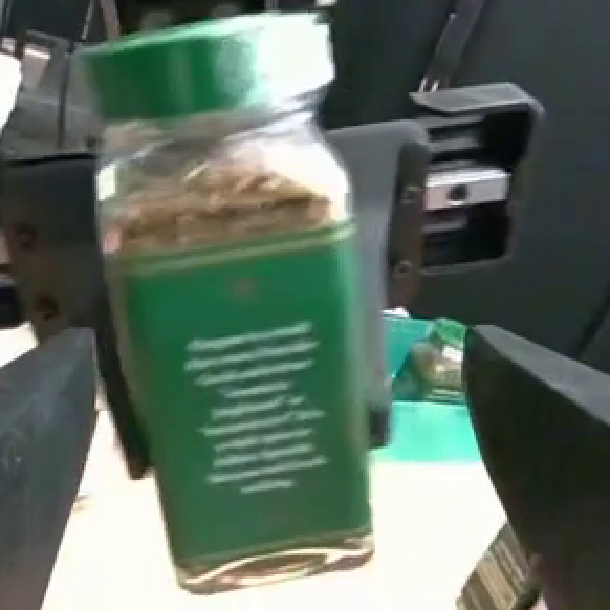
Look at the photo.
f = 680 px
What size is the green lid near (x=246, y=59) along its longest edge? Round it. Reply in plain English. I'd put the green lid near (x=246, y=59) at 4cm.
